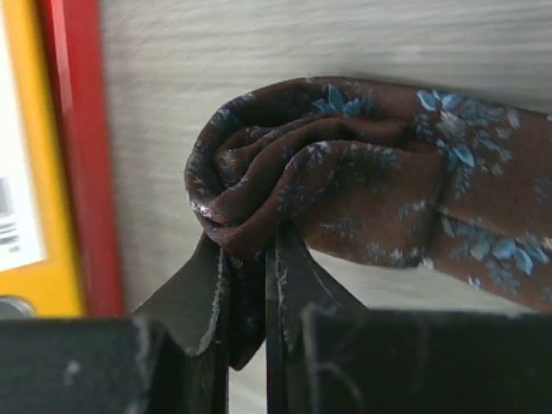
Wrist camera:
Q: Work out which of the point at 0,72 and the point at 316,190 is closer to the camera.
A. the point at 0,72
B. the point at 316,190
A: B
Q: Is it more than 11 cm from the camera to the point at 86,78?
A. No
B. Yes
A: B
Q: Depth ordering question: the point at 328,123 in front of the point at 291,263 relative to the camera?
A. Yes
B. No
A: B
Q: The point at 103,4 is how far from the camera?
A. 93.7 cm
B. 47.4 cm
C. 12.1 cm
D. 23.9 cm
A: D
